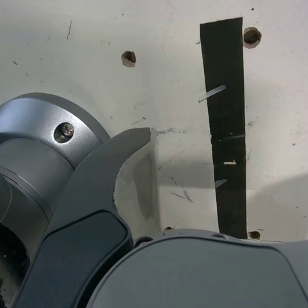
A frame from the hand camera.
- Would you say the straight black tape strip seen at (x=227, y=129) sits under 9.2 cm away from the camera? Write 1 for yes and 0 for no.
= 0
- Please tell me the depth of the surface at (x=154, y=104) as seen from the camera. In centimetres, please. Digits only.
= 15.3
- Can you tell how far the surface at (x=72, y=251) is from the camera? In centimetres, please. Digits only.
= 6.5
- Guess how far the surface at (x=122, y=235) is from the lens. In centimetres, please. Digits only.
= 6.7
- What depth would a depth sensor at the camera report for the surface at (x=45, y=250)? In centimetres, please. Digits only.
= 6.6
